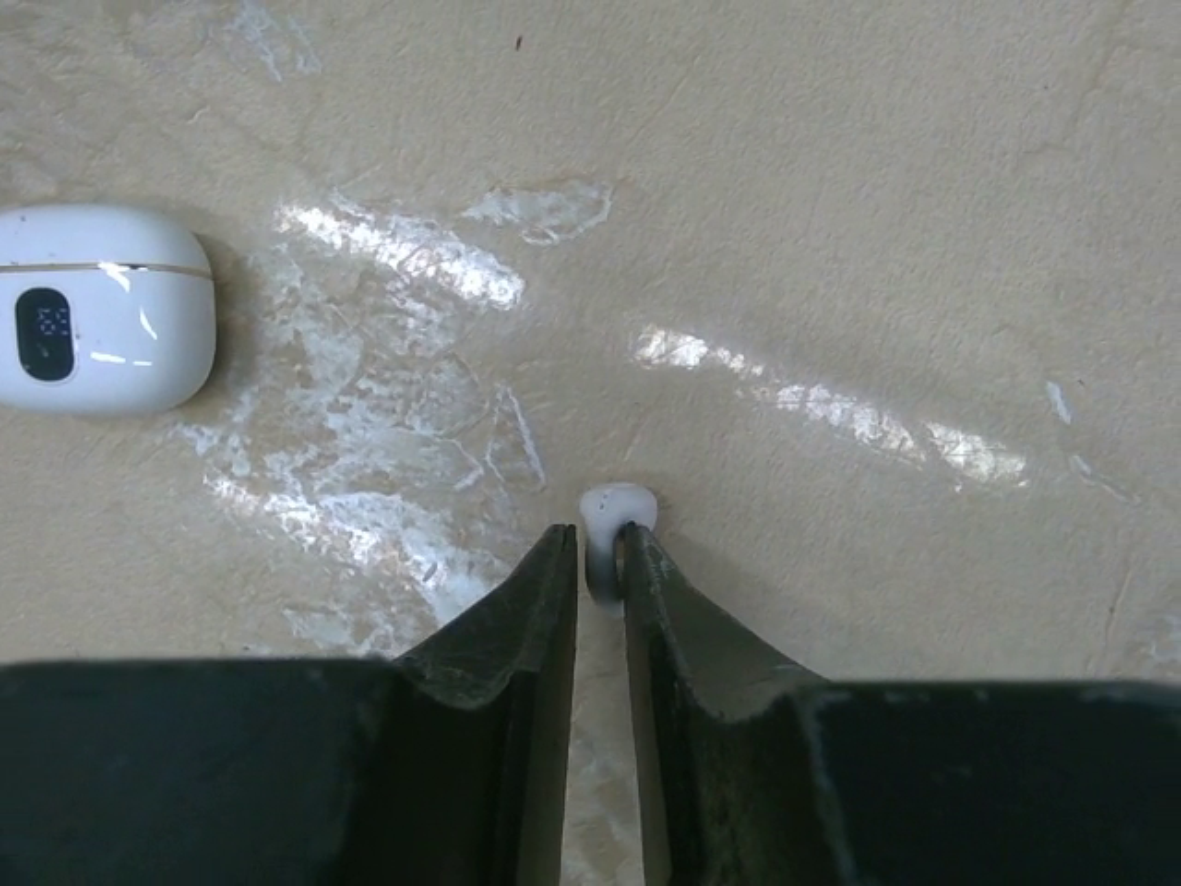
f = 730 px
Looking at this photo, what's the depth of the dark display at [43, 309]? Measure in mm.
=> Its depth is about 146 mm.
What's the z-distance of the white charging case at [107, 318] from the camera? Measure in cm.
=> I'd estimate 14.6 cm.
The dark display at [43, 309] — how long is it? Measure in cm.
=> Best guess, 1.9 cm.
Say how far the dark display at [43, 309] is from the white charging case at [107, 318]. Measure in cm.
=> My estimate is 1.3 cm.
